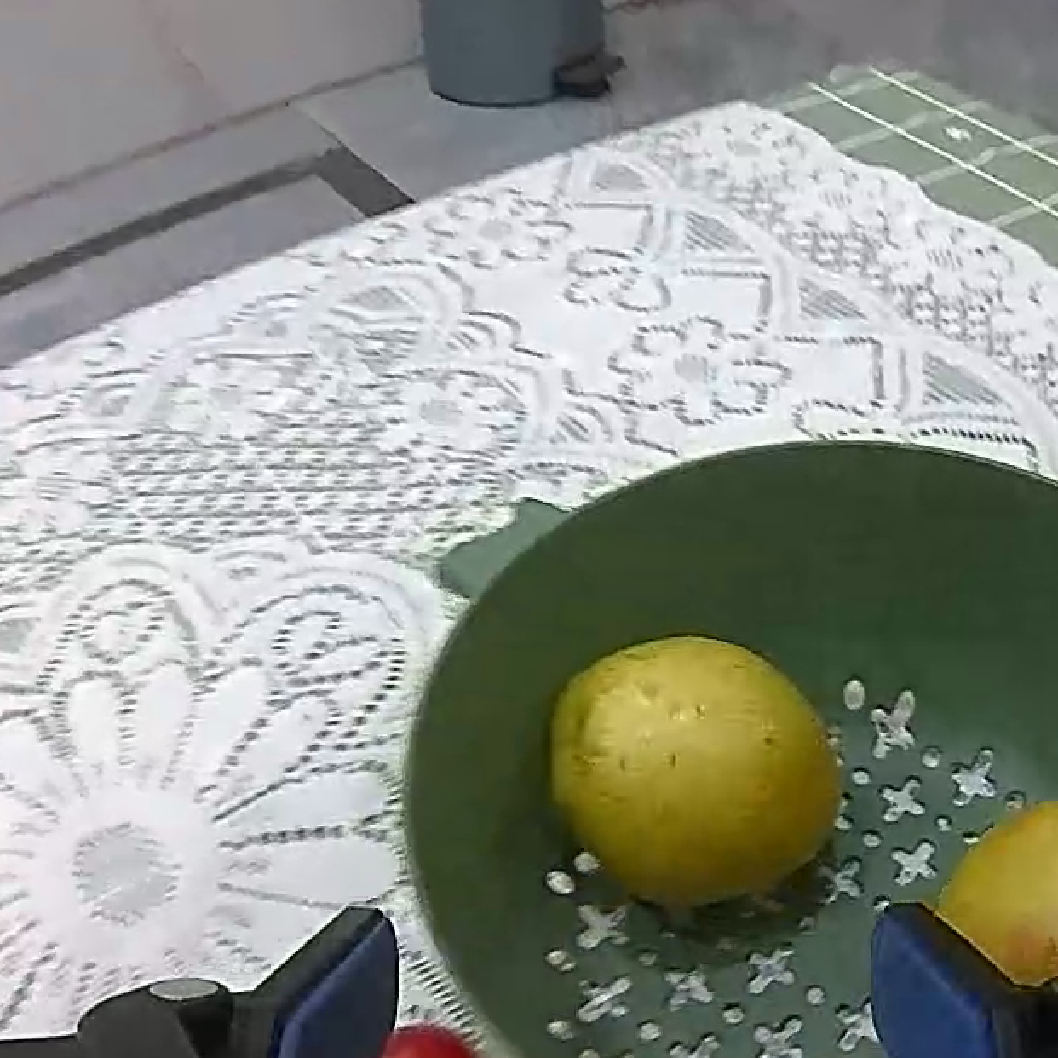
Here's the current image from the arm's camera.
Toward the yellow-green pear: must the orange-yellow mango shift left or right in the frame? left
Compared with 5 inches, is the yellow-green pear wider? no
